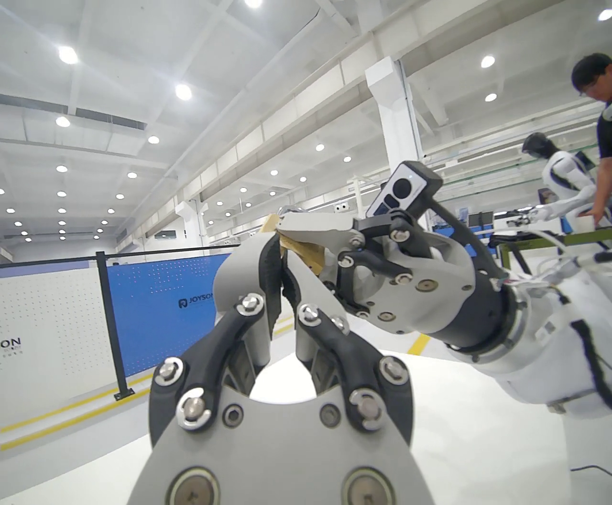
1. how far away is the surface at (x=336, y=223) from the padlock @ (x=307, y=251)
My estimate is 3 cm.
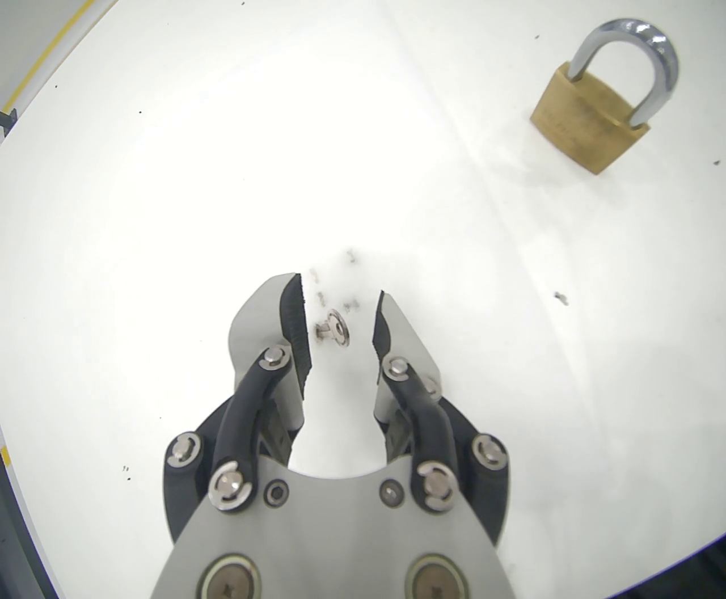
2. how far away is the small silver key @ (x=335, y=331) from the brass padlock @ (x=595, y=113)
My estimate is 15 cm.
